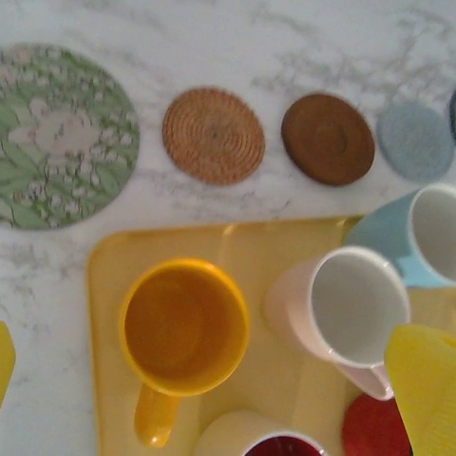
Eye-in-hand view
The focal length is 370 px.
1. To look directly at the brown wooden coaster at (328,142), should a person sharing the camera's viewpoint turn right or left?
right
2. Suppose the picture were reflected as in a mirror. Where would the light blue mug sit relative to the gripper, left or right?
left
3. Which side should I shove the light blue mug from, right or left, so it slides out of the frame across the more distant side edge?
right
